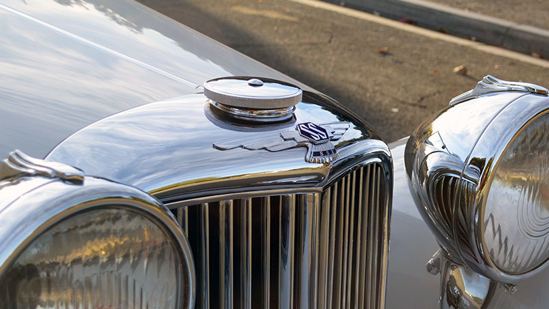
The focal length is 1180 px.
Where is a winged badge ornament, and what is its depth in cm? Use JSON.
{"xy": [294, 139], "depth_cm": 121.6}
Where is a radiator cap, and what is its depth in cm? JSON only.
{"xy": [253, 97], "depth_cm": 119.9}
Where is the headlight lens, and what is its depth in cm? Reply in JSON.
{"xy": [53, 308], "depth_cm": 102.2}
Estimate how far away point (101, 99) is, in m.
1.28
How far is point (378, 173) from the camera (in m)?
1.32
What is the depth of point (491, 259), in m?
1.35
